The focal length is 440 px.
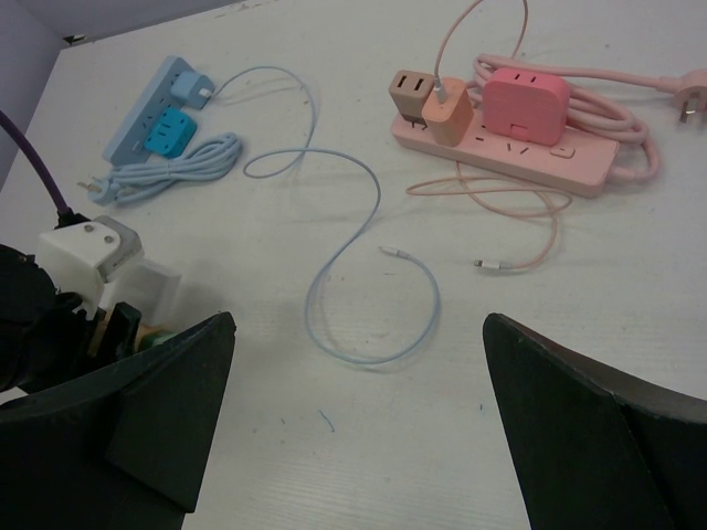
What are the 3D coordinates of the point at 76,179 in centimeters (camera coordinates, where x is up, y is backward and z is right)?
(13.9, -64.5, -42.9)

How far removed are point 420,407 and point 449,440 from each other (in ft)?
0.11

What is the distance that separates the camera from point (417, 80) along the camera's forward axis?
380 millimetres

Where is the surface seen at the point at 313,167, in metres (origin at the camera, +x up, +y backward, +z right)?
(0.117, -0.486, -0.055)

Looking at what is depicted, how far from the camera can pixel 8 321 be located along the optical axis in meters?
0.24

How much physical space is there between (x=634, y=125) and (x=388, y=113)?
0.775 ft

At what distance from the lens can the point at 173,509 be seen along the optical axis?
10.4cm

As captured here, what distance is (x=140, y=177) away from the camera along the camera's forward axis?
1.763 feet

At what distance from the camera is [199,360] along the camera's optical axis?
11.9 cm

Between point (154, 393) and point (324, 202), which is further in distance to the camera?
point (324, 202)

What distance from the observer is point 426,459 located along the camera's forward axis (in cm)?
34.7

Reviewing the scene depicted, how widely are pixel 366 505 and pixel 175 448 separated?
0.961 ft

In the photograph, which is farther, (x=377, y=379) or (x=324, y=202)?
(x=324, y=202)

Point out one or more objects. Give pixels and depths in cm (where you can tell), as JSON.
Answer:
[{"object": "cable", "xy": [397, 254]}, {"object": "pink power strip", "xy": [552, 160], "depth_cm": 35.6}, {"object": "blue power strip", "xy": [141, 115], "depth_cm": 56.9}, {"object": "white plug", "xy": [151, 289], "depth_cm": 42.7}]

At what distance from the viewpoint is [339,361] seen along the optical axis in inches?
15.78

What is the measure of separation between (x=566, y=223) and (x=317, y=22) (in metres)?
0.42

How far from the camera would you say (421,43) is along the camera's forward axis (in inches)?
19.22

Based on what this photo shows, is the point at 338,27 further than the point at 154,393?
Yes
